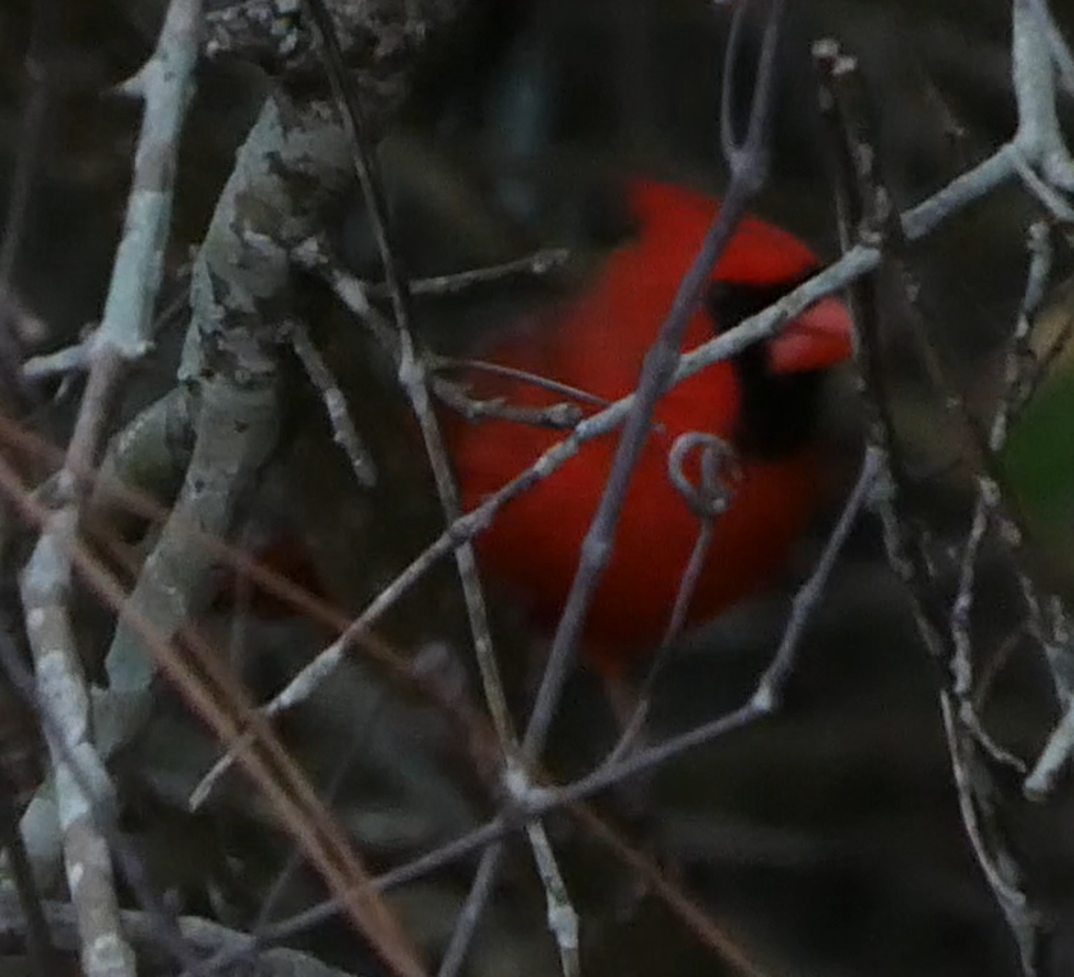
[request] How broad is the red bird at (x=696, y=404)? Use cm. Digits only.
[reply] 7
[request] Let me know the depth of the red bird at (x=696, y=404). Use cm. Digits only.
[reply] 60
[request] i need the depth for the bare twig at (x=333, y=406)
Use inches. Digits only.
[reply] 18
